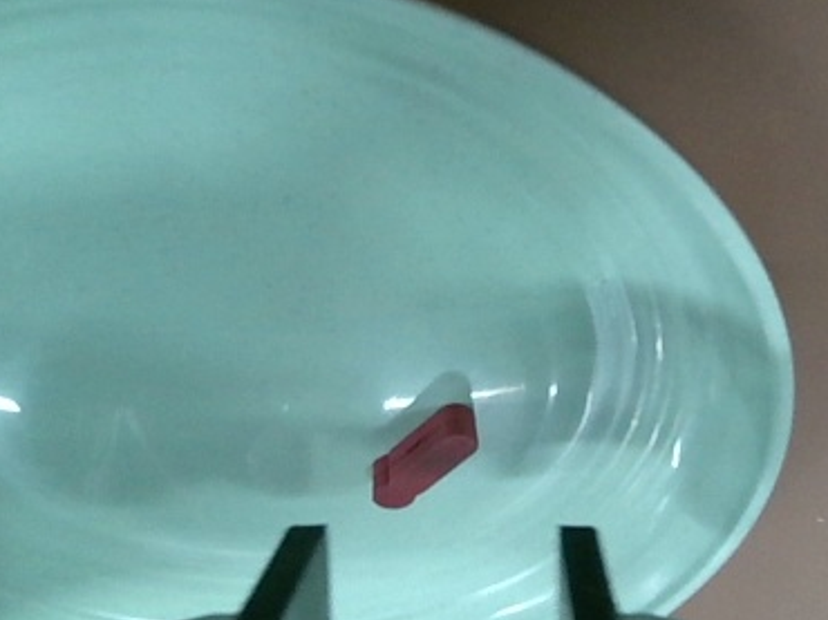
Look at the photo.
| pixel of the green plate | (39, 148) |
